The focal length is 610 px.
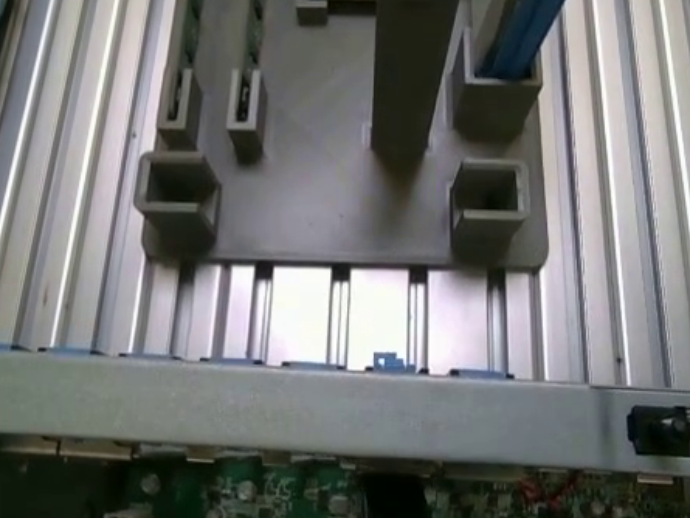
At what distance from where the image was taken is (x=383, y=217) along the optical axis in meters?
0.317

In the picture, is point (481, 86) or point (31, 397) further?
point (481, 86)

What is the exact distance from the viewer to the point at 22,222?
0.322m

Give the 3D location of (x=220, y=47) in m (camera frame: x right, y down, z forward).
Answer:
(-0.069, -0.118, 0.341)

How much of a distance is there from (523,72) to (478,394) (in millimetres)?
220

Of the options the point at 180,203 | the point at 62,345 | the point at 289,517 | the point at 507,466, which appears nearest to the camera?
the point at 507,466

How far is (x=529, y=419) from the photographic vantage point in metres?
0.121

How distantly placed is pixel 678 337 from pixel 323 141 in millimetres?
207

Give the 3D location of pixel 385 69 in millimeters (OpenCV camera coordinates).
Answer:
(17, -80, 256)

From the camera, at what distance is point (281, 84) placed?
33.9 cm

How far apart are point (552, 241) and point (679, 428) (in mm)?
215

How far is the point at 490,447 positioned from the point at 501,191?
0.635 ft

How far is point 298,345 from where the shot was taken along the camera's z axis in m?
0.302

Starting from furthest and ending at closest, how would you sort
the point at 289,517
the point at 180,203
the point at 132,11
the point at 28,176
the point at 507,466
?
the point at 132,11, the point at 28,176, the point at 180,203, the point at 289,517, the point at 507,466

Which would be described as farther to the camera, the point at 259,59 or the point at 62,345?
the point at 259,59

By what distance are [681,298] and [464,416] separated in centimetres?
23.6

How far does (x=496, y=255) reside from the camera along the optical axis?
31.0 centimetres

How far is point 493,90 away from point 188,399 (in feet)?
0.772

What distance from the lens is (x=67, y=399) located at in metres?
0.124

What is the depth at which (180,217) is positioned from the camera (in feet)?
0.937

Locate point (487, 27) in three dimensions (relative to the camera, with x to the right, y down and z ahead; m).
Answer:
(0.068, -0.110, 0.289)

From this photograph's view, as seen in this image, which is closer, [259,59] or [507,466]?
[507,466]

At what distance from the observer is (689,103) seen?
34.2cm
